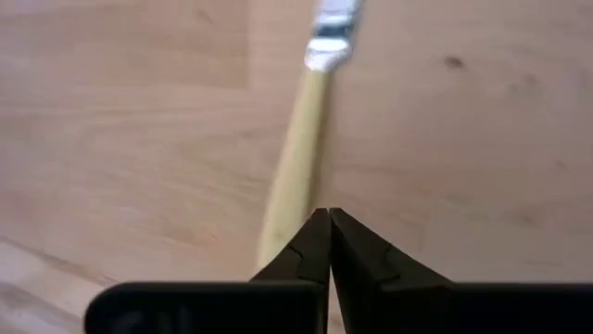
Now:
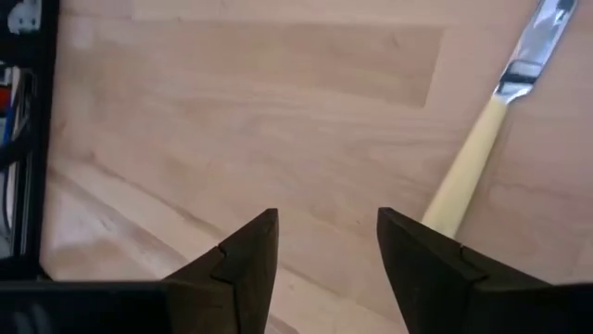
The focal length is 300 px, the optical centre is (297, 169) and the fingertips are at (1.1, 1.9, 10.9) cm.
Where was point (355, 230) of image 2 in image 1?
[213, 246]
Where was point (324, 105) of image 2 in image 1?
[150, 104]
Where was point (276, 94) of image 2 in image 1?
[100, 98]
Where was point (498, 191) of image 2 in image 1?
[338, 175]
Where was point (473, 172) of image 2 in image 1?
[303, 161]
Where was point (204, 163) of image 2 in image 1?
[48, 192]
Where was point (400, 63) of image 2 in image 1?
[214, 40]
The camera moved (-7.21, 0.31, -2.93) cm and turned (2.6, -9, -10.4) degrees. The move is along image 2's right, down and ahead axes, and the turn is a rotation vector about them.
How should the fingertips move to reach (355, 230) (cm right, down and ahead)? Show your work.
Same point in image 1: (213, 246)
Lens distortion: small
With the camera's turn undone = (213, 246) rotated by (-2.6, 9, 10.4) degrees = (248, 246)
Shift in x = 248 - 355 = -107 px
Pixels from centre = 248 - 297 = -49 px
Depth = (focal length · move right - pixels from centre · move ahead) / shift = (300 · (-7.21) - (-49) · (-2.93)) / (-107) = (-2163 - 143.57) / (-107) = -2306.57 / (-107) = 21.6 cm
Right of the camera = (x - centre x) · depth / focal length = (355 - 297) · 21.6 / 300 = 4.2 cm
Down from the camera = (y - centre y) · depth / focal length = (230 - 169) · 21.6 / 300 = 4.4 cm
From the fingertips = (right, down, depth) - fingertips = (4.2, 4.4, 21.6) - (1.1, 1.9, 10.9) = (3.1, 2.5, 10.7) cm
If I closed now, would that point be between the fingertips? no
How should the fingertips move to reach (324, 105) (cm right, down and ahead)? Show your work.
Same point in image 1: (150, 104)
Lens distortion: small
With the camera's turn undone = (150, 104) rotated by (-2.6, 9, 10.4) degrees = (217, 102)
Shift in x = 217 - 324 = -107 px
Pixels from centre = 217 - 297 = -80 px
Depth = (focal length · move right - pixels from centre · move ahead) / shift = (300 · (-7.21) - (-80) · (-2.93)) / (-107) = (-2163 - 234.4) / (-107) = -2397.4 / (-107) = 22.4 cm
Right of the camera = (x - centre x) · depth / focal length = (324 - 297) · 22.4 / 300 = 2.0 cm
Down from the camera = (y - centre y) · depth / focal length = (105 - 169) · 22.4 / 300 = -4.8 cm
From the fingertips = (right, down, depth) - fingertips = (2.0, -4.8, 22.4) - (1.1, 1.9, 10.9) = (0.9, -6.7, 11.5) cm
If I closed now, would that point be between the fingertips? no
